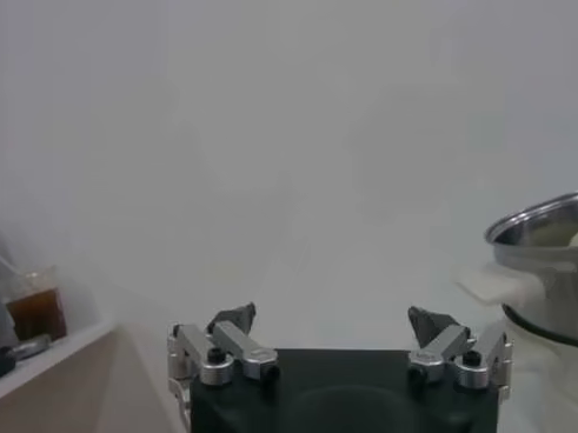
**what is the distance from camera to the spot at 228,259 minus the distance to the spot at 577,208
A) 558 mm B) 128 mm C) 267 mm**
C) 267 mm

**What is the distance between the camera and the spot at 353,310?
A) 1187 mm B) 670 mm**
B) 670 mm

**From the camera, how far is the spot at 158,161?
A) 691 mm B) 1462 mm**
A) 691 mm

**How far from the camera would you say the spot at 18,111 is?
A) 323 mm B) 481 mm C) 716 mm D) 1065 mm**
C) 716 mm

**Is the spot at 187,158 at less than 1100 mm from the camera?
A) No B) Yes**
B) Yes

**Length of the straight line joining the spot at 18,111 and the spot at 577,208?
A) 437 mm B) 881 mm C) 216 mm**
B) 881 mm

